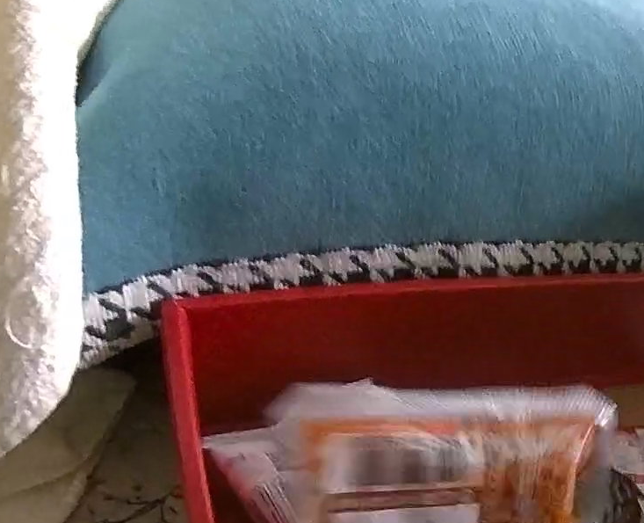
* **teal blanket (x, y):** (440, 82)
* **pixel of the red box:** (466, 327)
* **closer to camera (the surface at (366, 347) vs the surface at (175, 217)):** The surface at (175, 217).
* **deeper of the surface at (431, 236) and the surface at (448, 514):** The surface at (431, 236).
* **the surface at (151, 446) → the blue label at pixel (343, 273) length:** Blue label not found.
